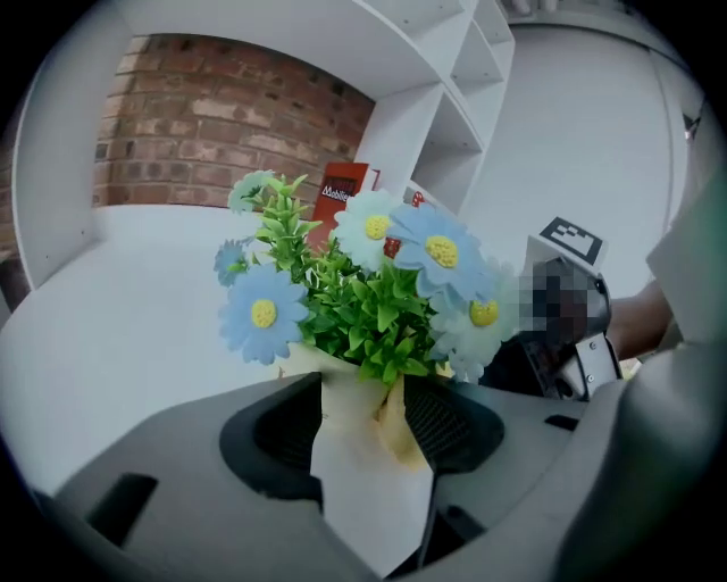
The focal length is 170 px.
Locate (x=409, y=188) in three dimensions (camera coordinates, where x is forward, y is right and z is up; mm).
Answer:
(332, 98, 217)

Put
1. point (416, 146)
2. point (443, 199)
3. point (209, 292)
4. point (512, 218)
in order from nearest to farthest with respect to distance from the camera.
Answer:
point (209, 292)
point (416, 146)
point (512, 218)
point (443, 199)

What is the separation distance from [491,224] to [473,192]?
124 millimetres

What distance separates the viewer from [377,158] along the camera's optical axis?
367 mm

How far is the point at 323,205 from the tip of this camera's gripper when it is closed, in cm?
41.4

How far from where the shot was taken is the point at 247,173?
36.7 centimetres

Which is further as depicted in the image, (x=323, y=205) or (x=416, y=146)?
(x=323, y=205)

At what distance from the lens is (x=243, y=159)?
34.2cm

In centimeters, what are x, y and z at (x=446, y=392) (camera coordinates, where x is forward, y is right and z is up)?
(6.4, 3.6, -4.5)

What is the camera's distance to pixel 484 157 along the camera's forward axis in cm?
40.3

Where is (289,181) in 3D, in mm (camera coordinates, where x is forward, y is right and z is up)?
(447, -227, 327)

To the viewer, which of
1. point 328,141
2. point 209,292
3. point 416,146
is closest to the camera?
point 209,292

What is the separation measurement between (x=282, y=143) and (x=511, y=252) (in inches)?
28.23

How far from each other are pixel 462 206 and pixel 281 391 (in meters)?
0.622

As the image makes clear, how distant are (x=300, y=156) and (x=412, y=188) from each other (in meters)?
0.358

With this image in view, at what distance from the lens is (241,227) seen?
37.1 centimetres

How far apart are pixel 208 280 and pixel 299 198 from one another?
0.386m

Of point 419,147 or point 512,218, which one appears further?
point 512,218

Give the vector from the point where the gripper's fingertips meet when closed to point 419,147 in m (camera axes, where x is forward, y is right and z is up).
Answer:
(0.177, 0.107, 0.347)

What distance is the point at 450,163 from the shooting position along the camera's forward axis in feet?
1.555

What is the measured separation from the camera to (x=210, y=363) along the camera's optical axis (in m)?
0.137

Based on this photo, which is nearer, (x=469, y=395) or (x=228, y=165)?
(x=469, y=395)

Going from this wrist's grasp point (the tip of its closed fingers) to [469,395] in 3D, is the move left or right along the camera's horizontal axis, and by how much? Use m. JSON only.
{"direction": "right", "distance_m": 0.035}

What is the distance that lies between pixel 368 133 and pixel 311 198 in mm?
266

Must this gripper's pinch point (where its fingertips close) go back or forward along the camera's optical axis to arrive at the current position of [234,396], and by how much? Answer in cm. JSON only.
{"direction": "back", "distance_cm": 5.8}

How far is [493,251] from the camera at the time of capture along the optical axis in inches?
16.82

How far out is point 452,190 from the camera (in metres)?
0.485
